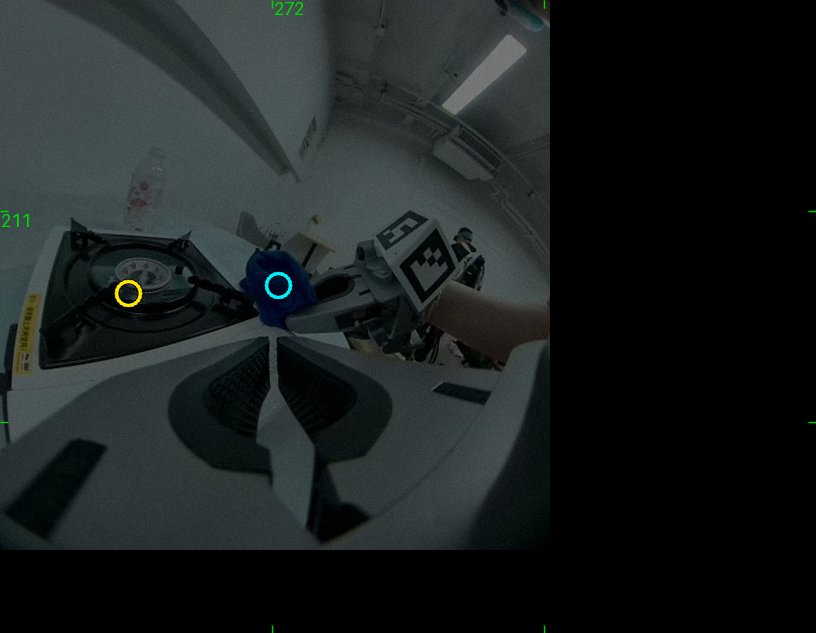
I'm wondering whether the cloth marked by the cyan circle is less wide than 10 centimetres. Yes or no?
Yes

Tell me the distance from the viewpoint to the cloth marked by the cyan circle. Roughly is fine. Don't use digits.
Eighteen centimetres

